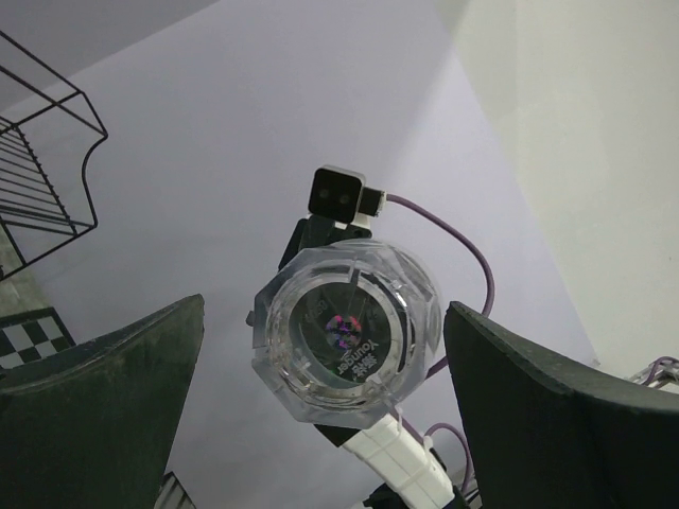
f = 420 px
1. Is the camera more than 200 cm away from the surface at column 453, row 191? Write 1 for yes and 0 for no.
0
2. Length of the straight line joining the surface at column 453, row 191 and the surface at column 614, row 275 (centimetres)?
The distance is about 44.3 cm.
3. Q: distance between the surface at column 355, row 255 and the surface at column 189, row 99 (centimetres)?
approx 72.5 cm
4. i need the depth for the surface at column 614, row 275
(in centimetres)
Estimated at 92.3 cm.
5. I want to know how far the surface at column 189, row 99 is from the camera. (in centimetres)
Estimated at 75.7 cm.
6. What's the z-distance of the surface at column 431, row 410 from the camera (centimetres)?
83.8 cm.
